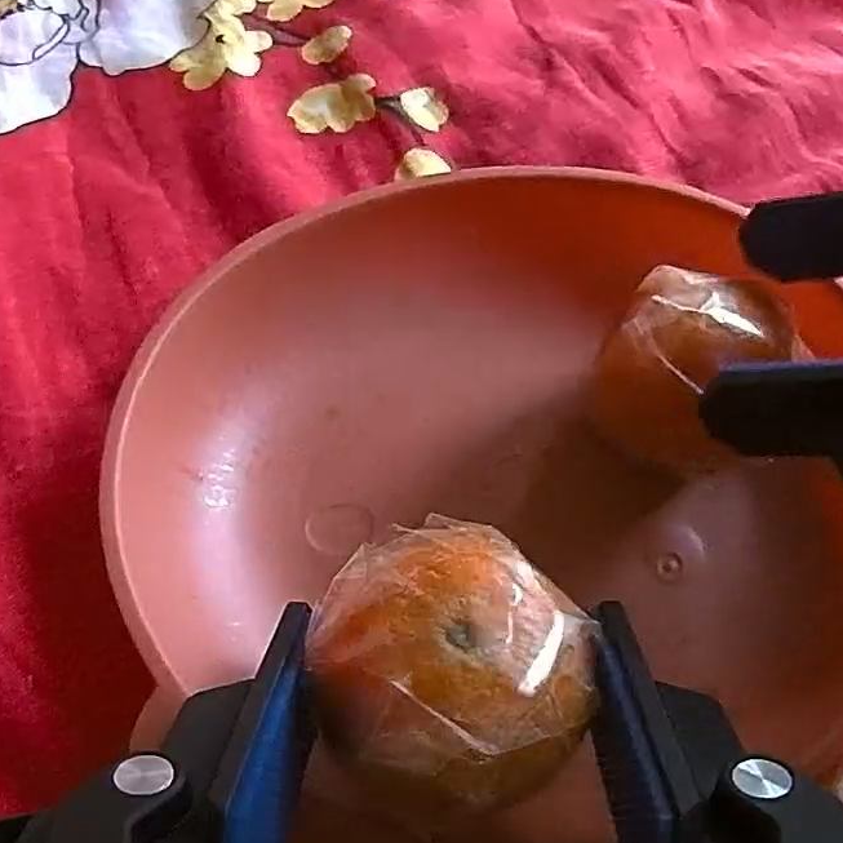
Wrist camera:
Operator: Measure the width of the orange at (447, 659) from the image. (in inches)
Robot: 1.5 inches, roughly.
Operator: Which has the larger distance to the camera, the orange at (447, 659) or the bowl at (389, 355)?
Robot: Probably the bowl.
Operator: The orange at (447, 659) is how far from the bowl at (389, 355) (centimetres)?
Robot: My estimate is 8.0 centimetres.
